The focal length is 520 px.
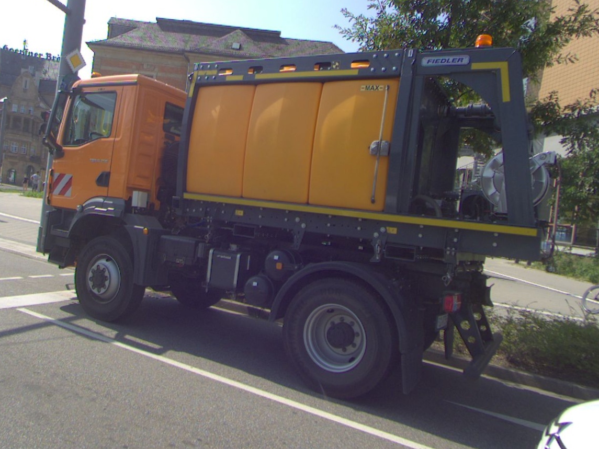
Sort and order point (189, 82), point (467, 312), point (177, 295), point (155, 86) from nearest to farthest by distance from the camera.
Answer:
point (467, 312) < point (189, 82) < point (155, 86) < point (177, 295)

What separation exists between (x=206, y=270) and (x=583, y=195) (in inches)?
884

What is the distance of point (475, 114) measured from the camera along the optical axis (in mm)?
6075

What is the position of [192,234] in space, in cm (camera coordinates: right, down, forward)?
(-126, 12, 593)

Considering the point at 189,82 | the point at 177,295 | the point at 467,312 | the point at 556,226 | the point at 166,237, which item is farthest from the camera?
the point at 177,295

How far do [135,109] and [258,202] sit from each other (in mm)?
2152

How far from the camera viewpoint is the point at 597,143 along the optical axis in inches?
266

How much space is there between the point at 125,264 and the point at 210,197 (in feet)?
4.68

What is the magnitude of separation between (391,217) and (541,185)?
4.45 ft

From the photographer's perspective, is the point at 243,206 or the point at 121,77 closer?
the point at 243,206

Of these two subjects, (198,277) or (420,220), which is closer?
(420,220)

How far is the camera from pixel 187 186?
18.5 feet

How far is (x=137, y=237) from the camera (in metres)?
5.76

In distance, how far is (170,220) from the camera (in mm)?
6909

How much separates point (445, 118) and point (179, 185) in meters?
3.33

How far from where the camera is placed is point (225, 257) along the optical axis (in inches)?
219

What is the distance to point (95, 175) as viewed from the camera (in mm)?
6232

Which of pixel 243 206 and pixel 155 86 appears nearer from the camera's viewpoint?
pixel 243 206

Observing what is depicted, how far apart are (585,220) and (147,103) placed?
23.0 metres

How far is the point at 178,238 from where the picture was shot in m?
5.73

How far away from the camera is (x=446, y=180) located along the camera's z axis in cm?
662

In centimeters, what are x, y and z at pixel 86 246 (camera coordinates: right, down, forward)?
(-295, 30, 681)

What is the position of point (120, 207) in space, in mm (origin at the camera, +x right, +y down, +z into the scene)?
(-2159, -193, 5964)
